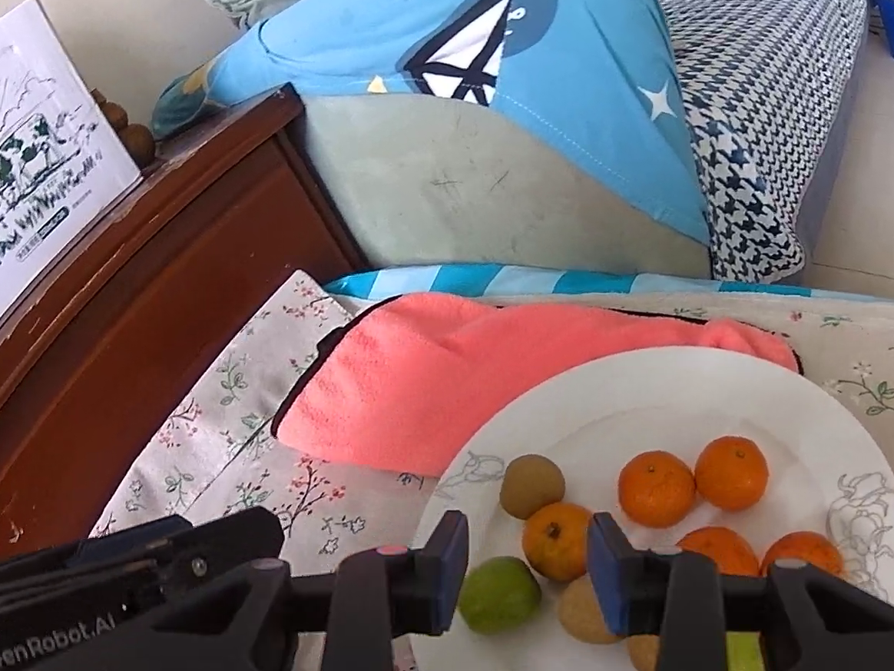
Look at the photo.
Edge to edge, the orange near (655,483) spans 3.1 cm.
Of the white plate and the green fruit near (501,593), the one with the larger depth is the white plate.
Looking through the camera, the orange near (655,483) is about 21.6 cm away.
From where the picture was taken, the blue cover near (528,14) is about 25.8 cm away.
